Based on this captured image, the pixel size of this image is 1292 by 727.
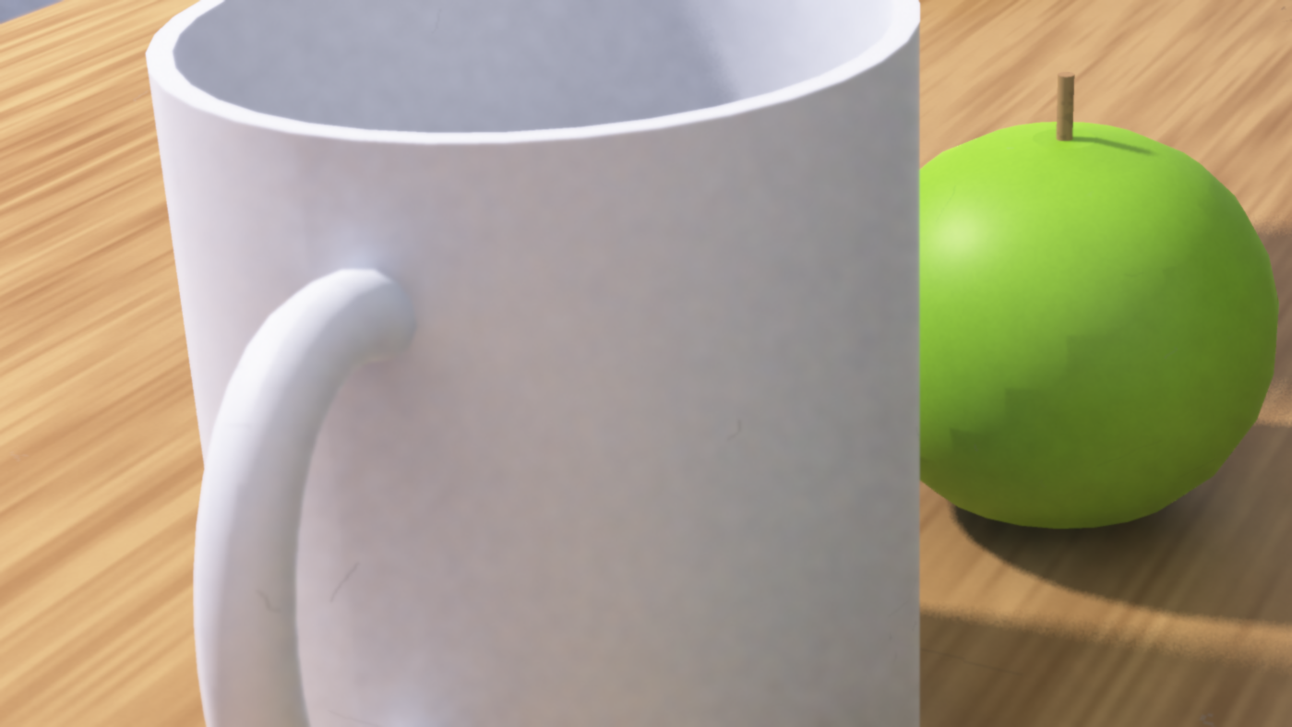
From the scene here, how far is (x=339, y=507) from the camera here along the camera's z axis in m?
0.26

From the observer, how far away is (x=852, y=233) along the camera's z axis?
256 mm

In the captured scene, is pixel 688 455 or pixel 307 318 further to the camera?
pixel 688 455

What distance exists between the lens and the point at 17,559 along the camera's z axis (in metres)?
0.37

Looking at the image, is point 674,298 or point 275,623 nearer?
point 275,623

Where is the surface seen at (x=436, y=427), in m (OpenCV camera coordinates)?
(-0.023, 0.007, 0.248)

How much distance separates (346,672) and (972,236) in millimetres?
121

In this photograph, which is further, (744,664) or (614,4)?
(614,4)

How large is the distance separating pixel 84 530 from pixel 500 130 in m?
0.11

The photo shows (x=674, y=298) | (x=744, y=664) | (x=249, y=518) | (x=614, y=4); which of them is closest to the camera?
(x=249, y=518)

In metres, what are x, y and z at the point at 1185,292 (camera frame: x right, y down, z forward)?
(0.078, -0.010, 0.332)

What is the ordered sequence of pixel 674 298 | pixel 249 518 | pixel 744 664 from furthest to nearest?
1. pixel 744 664
2. pixel 674 298
3. pixel 249 518

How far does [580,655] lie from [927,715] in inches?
3.04

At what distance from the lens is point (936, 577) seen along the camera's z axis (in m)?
0.35

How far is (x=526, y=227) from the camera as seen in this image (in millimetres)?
237

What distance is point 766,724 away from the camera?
270 millimetres

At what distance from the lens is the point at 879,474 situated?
0.27m

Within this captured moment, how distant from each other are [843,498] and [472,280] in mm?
55

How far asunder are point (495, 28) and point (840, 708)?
10.7cm

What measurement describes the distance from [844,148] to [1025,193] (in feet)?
0.31

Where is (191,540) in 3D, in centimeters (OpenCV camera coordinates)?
(-7.4, 2.9, 37.6)

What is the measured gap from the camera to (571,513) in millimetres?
251

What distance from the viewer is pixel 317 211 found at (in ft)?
0.80
